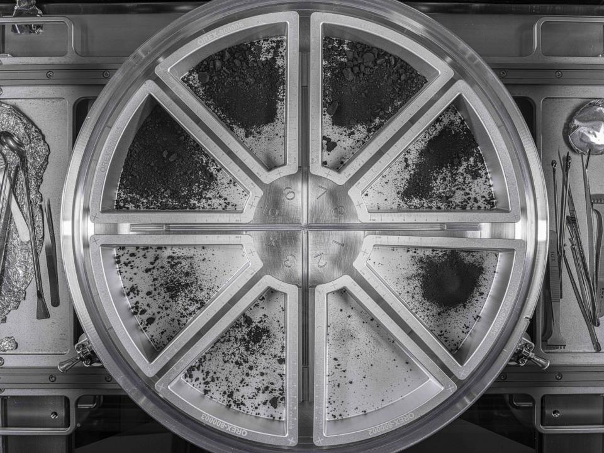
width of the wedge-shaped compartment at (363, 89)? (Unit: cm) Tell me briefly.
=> The estimated width of the wedge-shaped compartment at (363, 89) is 9.3cm.
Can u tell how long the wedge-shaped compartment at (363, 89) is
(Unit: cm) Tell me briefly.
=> In real life, the wedge-shaped compartment at (363, 89) is about 13.0cm long.
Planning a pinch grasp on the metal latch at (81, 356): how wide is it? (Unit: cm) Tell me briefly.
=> The physical width of the metal latch at (81, 356) comes out to 2.0cm.
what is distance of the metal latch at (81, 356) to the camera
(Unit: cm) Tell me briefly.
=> Relative to the camera, the metal latch at (81, 356) sits at a depth of 42.4cm.
